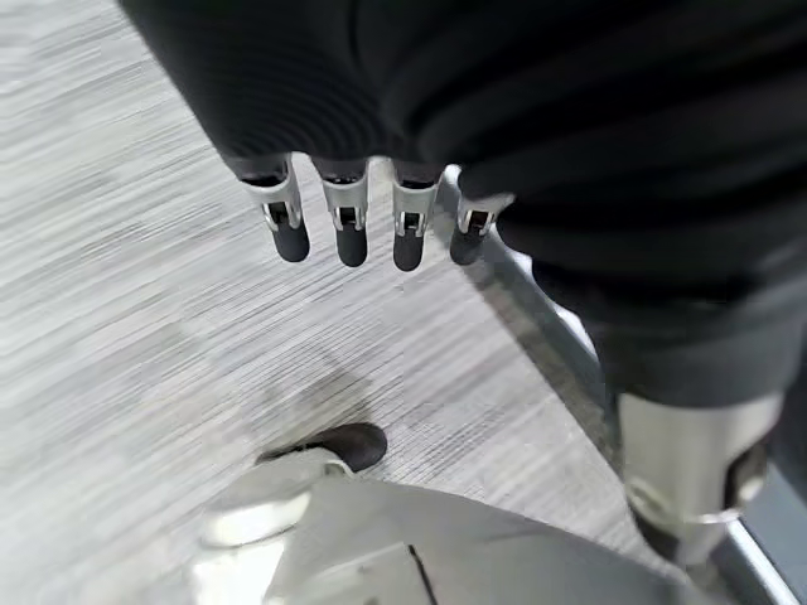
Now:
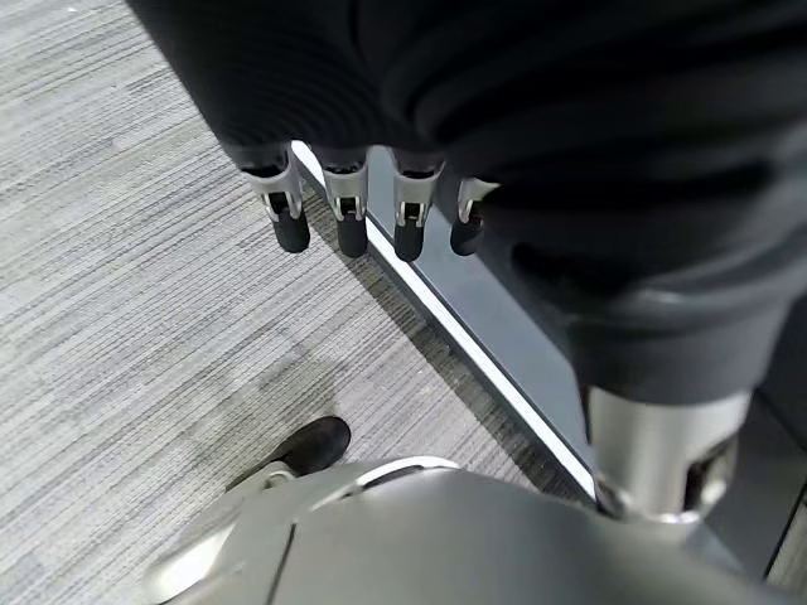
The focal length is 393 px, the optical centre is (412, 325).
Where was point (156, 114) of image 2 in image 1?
hidden
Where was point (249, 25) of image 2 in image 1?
on the gripper
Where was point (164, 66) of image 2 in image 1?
hidden
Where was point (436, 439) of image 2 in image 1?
[592, 499]
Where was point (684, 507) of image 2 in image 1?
on the gripper
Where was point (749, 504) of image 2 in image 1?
out of view
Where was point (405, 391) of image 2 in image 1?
[560, 442]
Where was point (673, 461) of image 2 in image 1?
on the gripper
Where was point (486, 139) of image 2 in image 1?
on the gripper
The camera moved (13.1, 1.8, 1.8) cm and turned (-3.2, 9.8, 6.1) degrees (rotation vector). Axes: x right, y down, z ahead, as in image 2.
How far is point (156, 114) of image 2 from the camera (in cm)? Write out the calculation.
In image 1: hidden, so can't triangulate
Estimated depth: about 57.8 cm
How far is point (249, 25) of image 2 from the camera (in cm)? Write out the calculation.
In image 1: it moves with the camera, so can't triangulate
Estimated depth: about 6.2 cm
